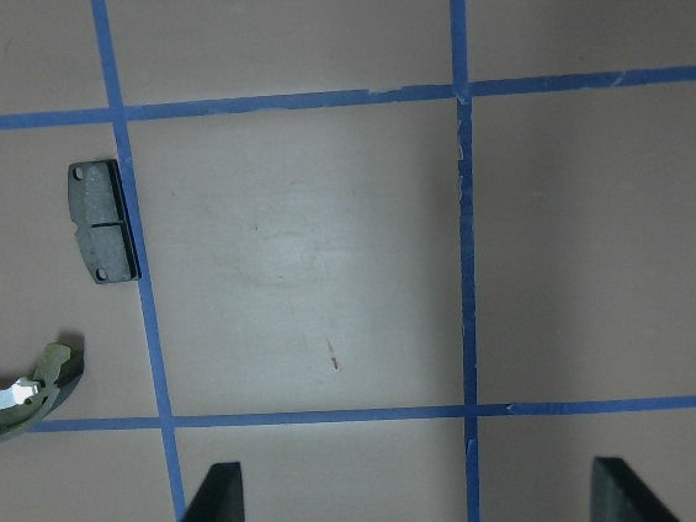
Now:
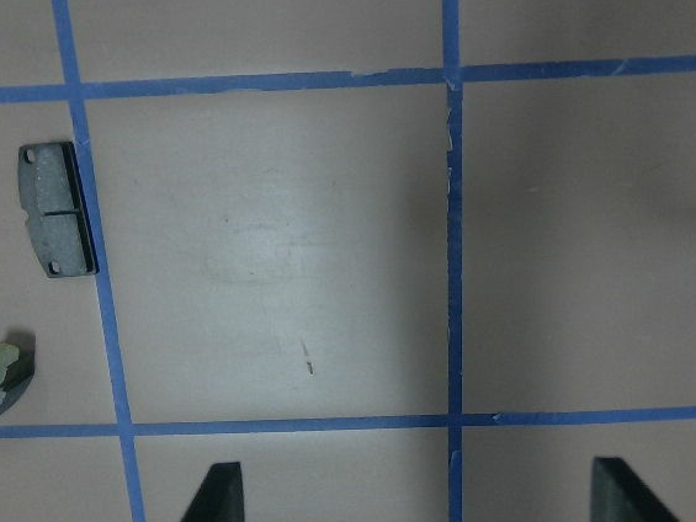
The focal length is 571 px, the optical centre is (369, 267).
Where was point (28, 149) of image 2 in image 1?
[77, 167]
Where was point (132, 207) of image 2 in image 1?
[170, 218]
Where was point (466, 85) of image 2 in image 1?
[475, 99]
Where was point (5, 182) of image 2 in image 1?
[56, 198]
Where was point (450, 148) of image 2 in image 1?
[460, 157]
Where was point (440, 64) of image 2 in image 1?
[450, 81]
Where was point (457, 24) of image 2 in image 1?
[465, 43]
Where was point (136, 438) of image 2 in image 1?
[176, 430]
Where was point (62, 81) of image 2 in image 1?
[106, 105]
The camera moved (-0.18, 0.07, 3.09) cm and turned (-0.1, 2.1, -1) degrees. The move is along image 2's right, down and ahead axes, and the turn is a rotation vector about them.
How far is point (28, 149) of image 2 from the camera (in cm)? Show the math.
Match in image 1: (77, 167)
Lens distortion: small
Corrected for the turn = (77, 167) rotated by (0.1, -2.1, 1) degrees = (52, 159)
Shift in x = 52 - 28 = 24 px
Pixels from centre = 52 - 369 = -317 px
Depth = (focal length * move right - pixels from centre * move ahead) / shift = (571 * (-0.18) - (-317) * 3.09) / 24 = (-102.78 - (-979.53)) / 24 = 876.75 / 24 = 36.5 cm
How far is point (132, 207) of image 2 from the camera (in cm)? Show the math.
Match in image 1: (170, 218)
Lens distortion: small
Corrected for the turn = (170, 218) rotated by (0.1, -2.1, 1) degrees = (147, 213)
Shift in x = 147 - 132 = 15 px
Pixels from centre = 147 - 369 = -222 px
Depth = (focal length * move right - pixels from centre * move ahead) / shift = (571 * (-0.18) - (-222) * 3.09) / 15 = (-102.78 - (-685.98)) / 15 = 583.2 / 15 = 38.9 cm
